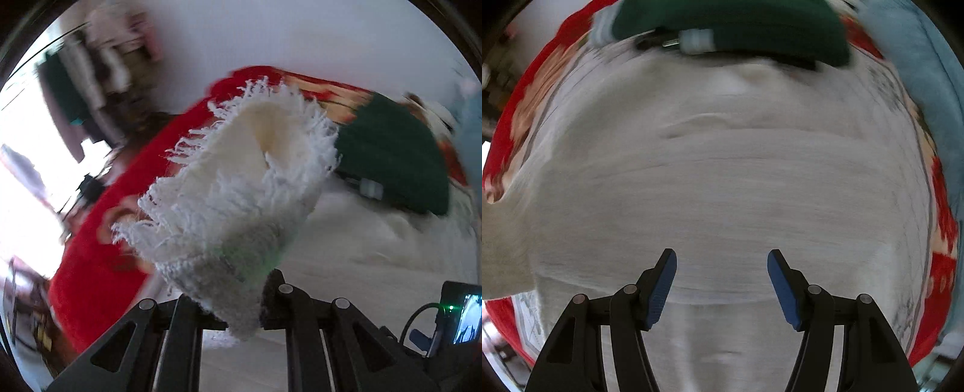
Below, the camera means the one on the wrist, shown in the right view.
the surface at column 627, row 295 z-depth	7 centimeters.
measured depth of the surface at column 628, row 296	7 centimeters.
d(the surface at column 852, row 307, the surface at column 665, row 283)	10 centimeters.
